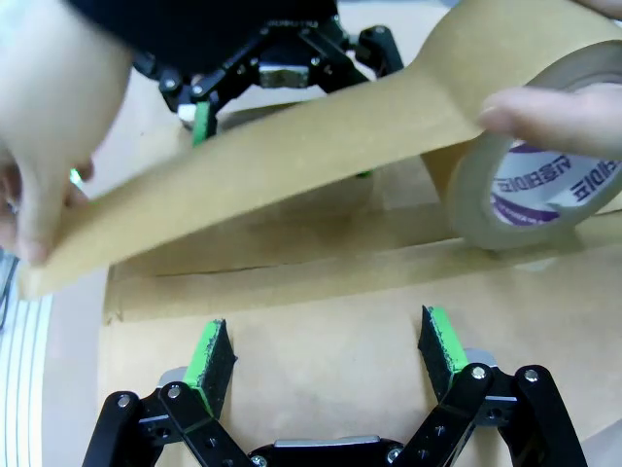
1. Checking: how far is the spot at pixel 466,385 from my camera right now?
Looks like 8.9 centimetres.
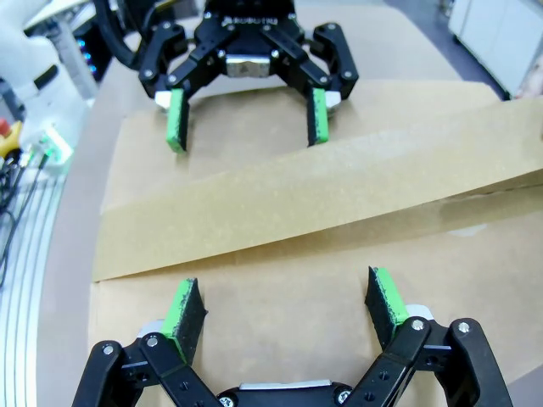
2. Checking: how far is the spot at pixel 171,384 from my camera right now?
Looks like 8.0 centimetres.
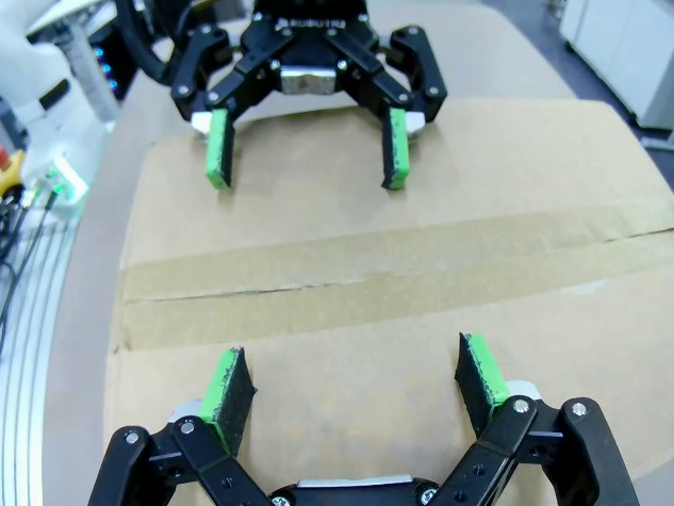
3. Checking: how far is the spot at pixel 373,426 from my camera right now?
Looks like 13.4 centimetres.
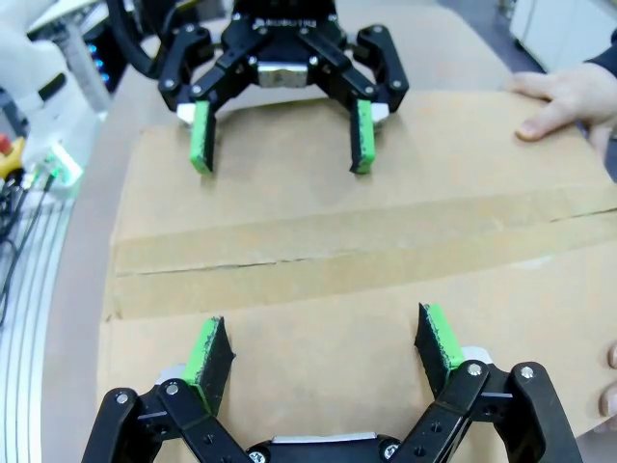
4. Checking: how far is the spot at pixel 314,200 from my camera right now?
Looks like 19.2 centimetres.
